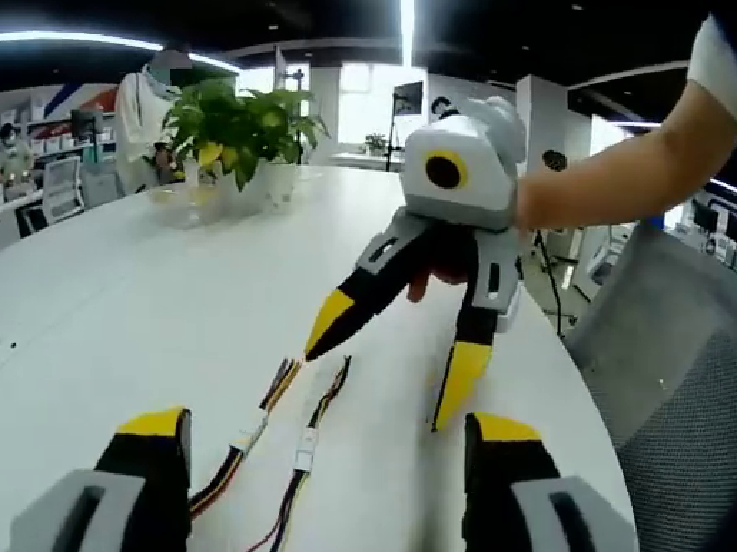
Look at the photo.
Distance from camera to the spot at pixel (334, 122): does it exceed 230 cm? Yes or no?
yes
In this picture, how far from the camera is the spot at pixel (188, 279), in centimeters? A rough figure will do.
33
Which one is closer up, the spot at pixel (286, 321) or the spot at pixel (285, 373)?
spot at pixel (285, 373)
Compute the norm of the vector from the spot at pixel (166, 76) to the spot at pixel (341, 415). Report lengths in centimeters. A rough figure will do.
171
